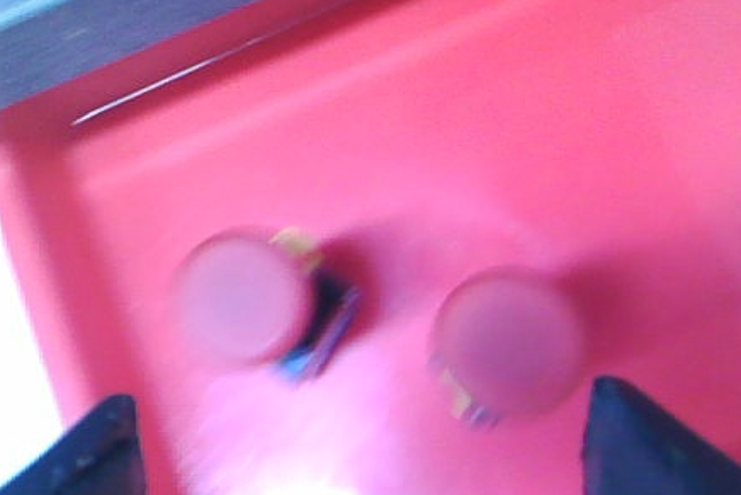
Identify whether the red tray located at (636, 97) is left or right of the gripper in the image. Right.
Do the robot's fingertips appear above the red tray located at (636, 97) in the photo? No.
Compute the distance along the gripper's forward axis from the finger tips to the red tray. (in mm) 175 millimetres.
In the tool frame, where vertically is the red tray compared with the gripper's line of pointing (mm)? 12 millimetres up.
